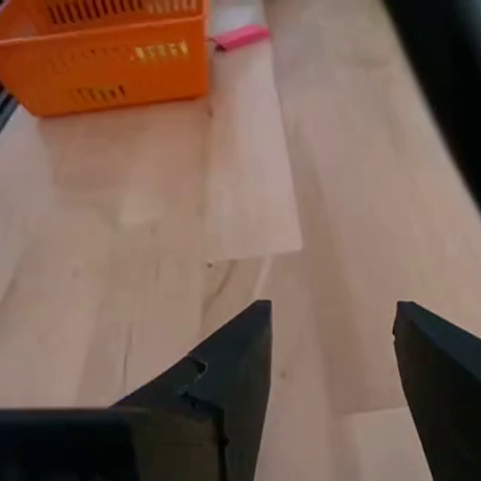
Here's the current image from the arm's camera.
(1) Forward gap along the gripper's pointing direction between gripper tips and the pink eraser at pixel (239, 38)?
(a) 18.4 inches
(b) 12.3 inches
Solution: b
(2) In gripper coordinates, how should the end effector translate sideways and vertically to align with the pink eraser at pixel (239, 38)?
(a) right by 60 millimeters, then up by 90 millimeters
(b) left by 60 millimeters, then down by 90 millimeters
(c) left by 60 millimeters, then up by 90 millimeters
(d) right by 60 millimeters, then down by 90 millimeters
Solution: c
